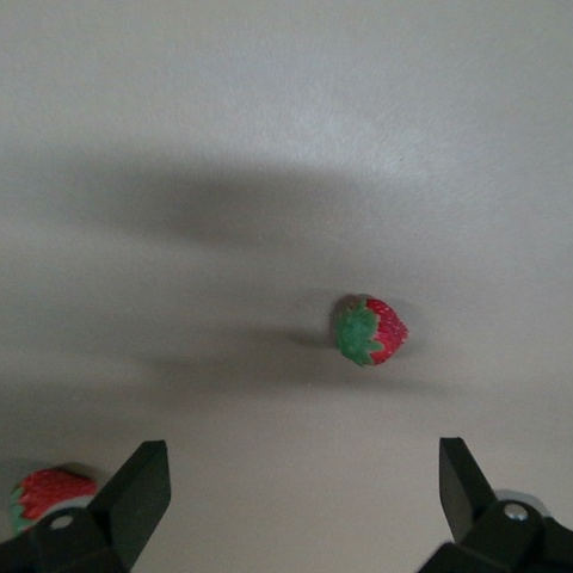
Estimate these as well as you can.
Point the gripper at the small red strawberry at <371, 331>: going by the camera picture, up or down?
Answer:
up
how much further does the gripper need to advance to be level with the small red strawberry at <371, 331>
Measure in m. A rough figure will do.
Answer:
0.06 m
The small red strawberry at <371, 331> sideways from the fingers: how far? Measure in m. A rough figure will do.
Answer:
0.03 m to the right
